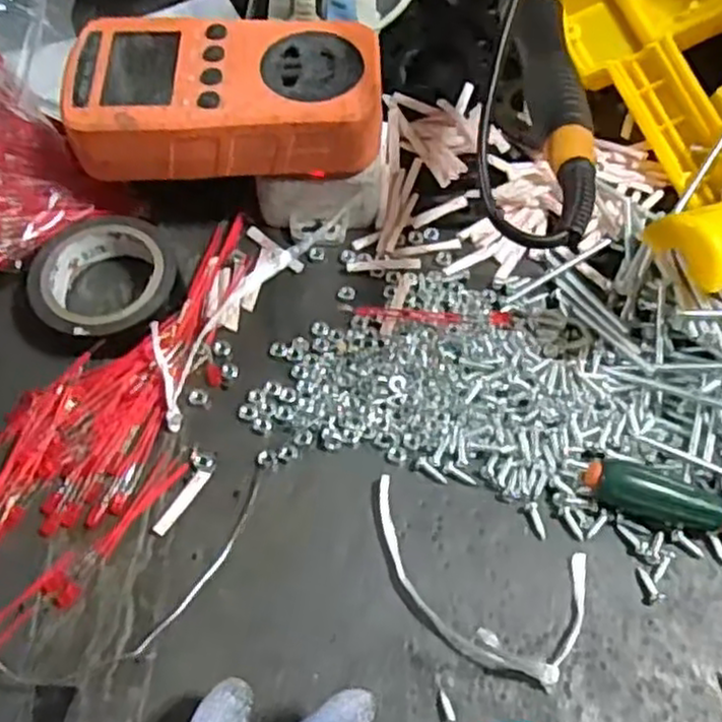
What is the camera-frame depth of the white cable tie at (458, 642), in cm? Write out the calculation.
Edges: (377, 532), (586, 615)
Physical size across the line of sight ≈ 8.1 cm
Size in pixels = √((586 − 377)² + (615 − 532)²) = 225 px
Focal length ≈ 750 px
Depth = focal length × physical size / size in pixels = 750 × 8.1 / 225 = 27.0 cm
